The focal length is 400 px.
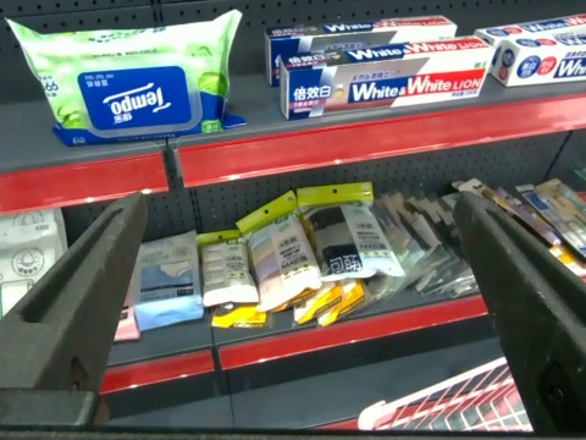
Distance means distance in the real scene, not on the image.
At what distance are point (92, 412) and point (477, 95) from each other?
20.04 inches

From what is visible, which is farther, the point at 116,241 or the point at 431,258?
the point at 431,258

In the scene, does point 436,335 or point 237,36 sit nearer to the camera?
point 237,36

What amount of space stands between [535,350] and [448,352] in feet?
3.511

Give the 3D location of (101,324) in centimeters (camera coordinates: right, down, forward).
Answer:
(-4.4, 2.4, 9.0)

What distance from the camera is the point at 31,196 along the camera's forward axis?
1.252 ft

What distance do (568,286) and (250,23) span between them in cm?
62.3

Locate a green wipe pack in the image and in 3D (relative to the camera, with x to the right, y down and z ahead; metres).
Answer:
[127, 80], at (-0.152, -0.128, 0.358)

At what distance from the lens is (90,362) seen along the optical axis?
0.084 m

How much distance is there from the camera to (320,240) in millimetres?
744

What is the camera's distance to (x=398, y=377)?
1.014 meters

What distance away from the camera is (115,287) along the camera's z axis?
0.099 metres

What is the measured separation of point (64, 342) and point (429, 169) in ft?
3.028

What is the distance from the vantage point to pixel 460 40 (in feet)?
1.485

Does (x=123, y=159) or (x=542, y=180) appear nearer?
(x=123, y=159)

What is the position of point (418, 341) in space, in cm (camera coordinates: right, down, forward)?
(31.1, 30.6, 104.0)

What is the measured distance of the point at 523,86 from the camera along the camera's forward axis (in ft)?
1.646

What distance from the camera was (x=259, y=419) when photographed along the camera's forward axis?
923mm
